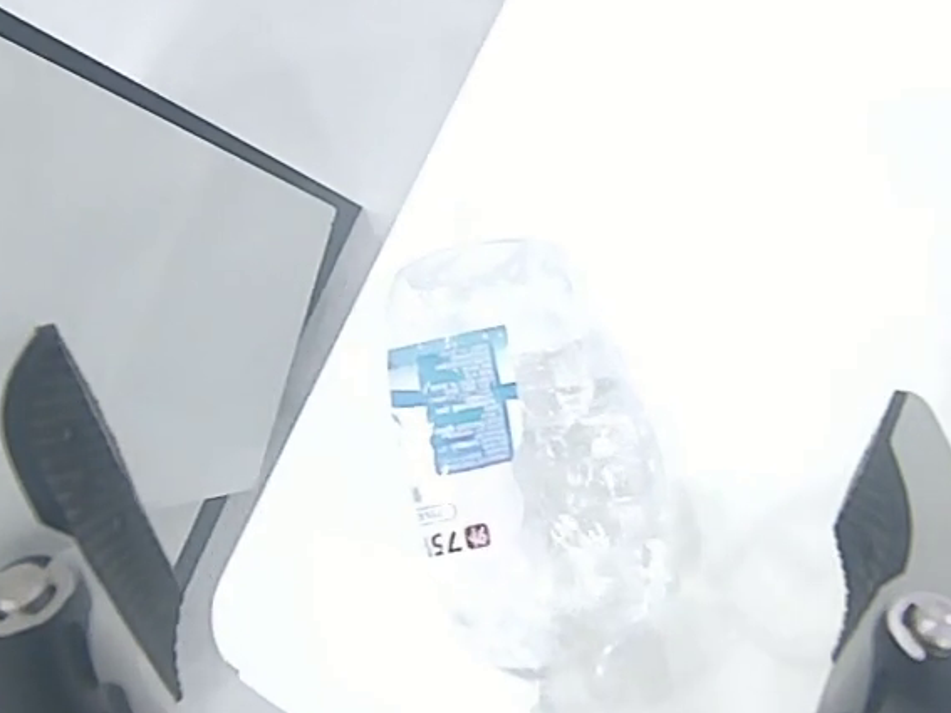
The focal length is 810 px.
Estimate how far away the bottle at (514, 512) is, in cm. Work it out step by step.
Actual size ≈ 8.9 cm
Edge pixels: (419, 532), (666, 482)
Size in the image = sqrt((666 - 419)^2 + (532 - 482)^2) = 252 px
Depth = focal length * actual size / size in the image = 810 * 8.9 / 252 = 28.6 cm
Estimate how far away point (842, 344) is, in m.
0.29
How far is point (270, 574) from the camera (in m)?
0.33
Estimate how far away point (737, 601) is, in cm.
29.1
